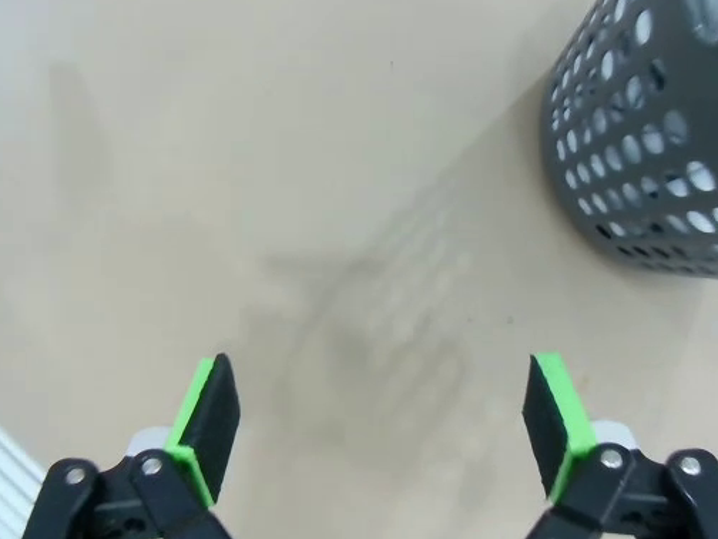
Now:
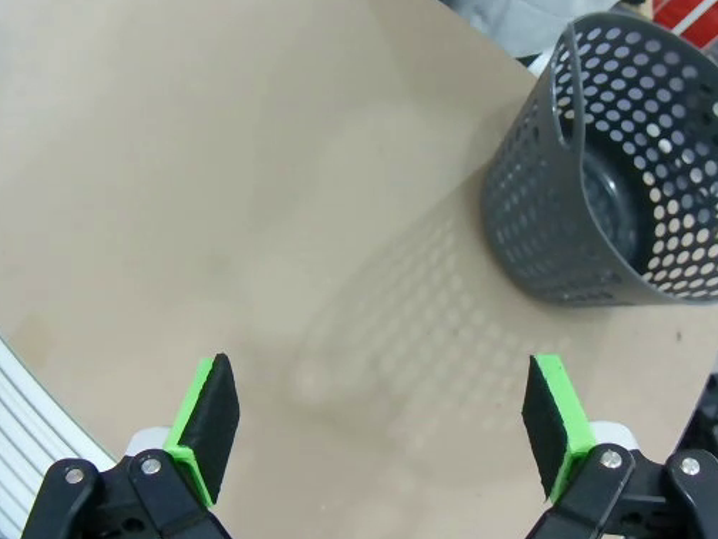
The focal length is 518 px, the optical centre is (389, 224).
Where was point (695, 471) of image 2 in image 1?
on the gripper
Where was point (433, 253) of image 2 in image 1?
[476, 204]
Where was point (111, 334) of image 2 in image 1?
[47, 339]
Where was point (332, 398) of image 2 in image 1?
[341, 415]
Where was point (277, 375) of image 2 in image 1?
[263, 388]
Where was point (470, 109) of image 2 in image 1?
[516, 6]
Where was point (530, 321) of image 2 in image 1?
[608, 294]
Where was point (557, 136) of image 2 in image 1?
[690, 22]
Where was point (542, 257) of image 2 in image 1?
[639, 213]
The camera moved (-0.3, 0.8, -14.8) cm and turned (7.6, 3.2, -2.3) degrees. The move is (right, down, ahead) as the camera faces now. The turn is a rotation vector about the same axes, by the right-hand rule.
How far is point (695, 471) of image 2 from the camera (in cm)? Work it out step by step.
In image 1: it moves with the camera, so can't triangulate
Depth by eye ≈ 8.8 cm
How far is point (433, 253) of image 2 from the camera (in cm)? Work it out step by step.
In image 1: (476, 204)
Lens distortion: small
Without the rotation = (476, 204) rotated by (-7.6, -3.2, 2.3) degrees = (446, 276)
Parallax in y = 276 - 253 = 23 px
Pixels from centre = 276 - 224 = 52 px
Depth = (focal length * move down - pixels from centre * move ahead) / parallax = (518 * 0.8 - 52 * (-14.8)) / 23 = (414.4 - (-769.6)) / 23 = 1184 / 23 = 51.5 cm
